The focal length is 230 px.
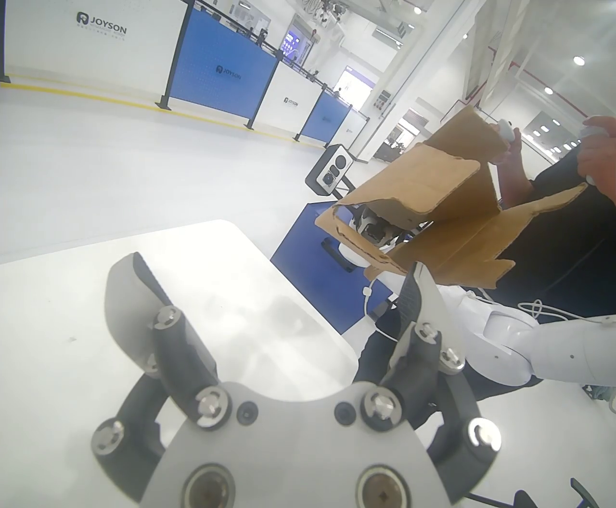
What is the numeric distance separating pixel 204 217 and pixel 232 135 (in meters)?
2.07

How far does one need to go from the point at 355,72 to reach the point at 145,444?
739.7cm

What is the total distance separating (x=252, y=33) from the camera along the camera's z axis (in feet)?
9.24

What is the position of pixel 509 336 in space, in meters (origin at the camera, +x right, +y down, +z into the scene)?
(0.328, 0.128, 0.341)

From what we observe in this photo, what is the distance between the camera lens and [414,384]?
0.07m

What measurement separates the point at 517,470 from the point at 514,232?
2761mm

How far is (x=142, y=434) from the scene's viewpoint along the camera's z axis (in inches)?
2.50

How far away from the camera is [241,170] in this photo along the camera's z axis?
8.836 feet

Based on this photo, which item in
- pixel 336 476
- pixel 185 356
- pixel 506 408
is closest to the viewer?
pixel 336 476

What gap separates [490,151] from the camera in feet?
0.43

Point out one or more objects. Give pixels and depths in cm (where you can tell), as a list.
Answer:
- carton [433,207]
- table [72,298]: 37.3 cm

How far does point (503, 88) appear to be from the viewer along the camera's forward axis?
5238 mm

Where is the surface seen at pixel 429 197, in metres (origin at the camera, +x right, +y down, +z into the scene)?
(0.067, -0.029, 0.117)

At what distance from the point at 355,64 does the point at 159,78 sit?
514.9 cm

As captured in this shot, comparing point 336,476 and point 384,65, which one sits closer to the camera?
point 336,476

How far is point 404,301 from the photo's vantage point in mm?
119

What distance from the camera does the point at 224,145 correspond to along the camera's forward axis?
2.93 metres

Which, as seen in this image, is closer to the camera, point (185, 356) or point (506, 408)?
point (185, 356)
